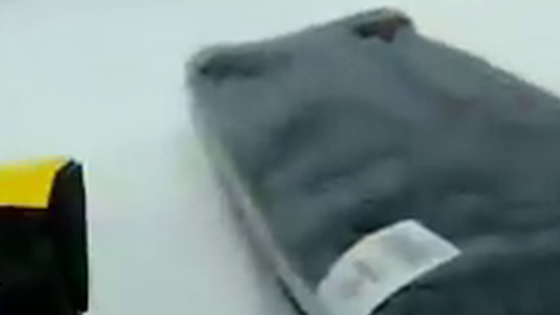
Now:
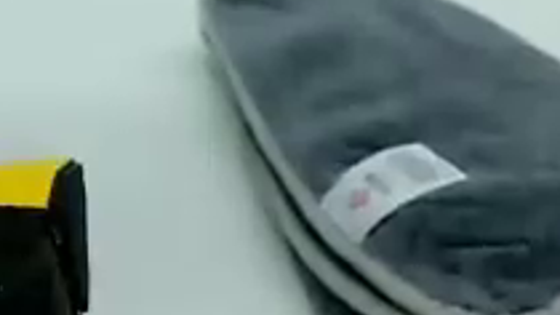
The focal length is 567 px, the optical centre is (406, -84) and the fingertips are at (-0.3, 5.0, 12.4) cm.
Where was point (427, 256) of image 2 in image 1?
out of view
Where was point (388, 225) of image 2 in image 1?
[381, 314]
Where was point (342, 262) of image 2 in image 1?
out of view
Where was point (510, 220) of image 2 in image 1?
[508, 297]
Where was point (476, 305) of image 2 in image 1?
out of view
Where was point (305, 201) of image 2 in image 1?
[300, 292]
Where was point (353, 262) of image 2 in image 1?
out of view
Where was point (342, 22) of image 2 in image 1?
[330, 88]
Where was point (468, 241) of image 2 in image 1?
out of view
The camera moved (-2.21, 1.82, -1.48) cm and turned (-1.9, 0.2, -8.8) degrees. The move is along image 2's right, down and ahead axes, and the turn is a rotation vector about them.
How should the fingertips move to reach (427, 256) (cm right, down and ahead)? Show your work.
In image 1: out of view, so can't triangulate
Depth by eye ≈ 15.7 cm
Right of the camera ≈ 0.7 cm
Down from the camera ≈ 10.8 cm
From the fingertips = (right, down, depth) - fingertips = (0.7, 10.8, 15.7) - (-0.3, 5.0, 12.4) = (1.0, 5.8, 3.3) cm
Between the fingers? no
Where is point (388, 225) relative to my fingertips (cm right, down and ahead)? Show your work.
In image 1: (381, 314)
Lens distortion: too large to triangulate
Depth by eye ≈ 16.8 cm
Right of the camera ≈ -0.6 cm
Down from the camera ≈ 10.2 cm
From the fingertips = (right, down, depth) - fingertips = (-0.6, 10.2, 16.8) - (-0.3, 5.0, 12.4) = (-0.3, 5.2, 4.4) cm
Between the fingers? no
